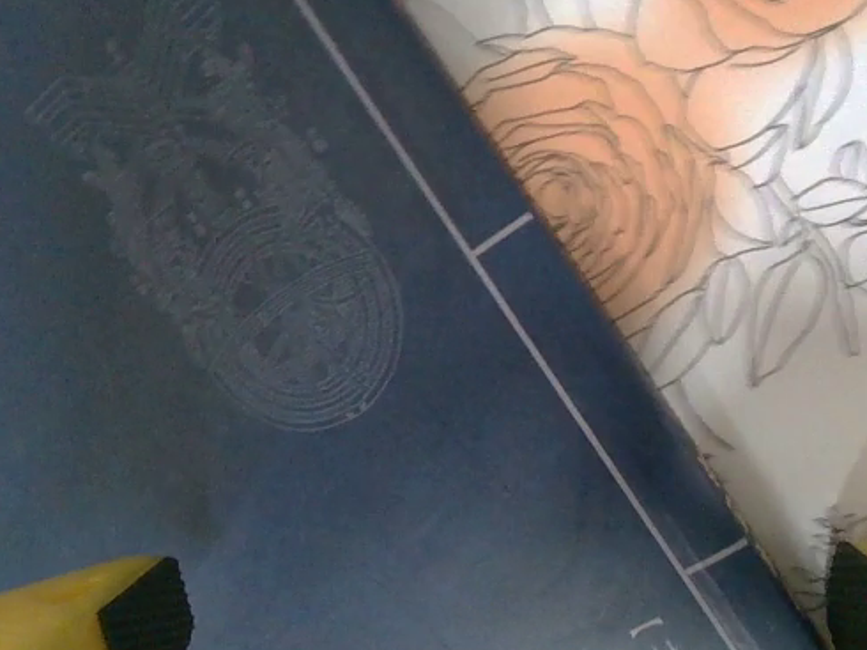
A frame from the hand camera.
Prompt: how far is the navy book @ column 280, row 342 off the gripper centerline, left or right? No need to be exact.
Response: Should be 0.03 m left.

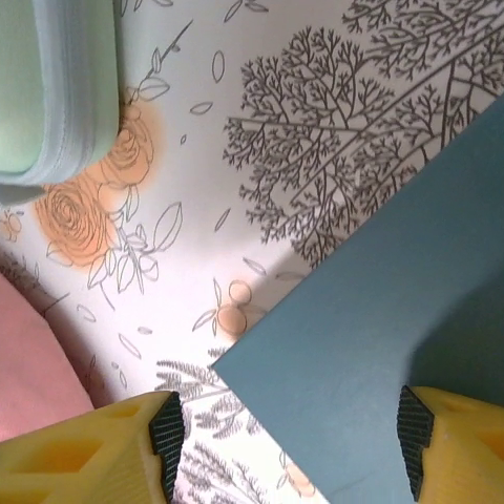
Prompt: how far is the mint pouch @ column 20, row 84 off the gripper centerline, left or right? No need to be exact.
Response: Should be 0.06 m left.

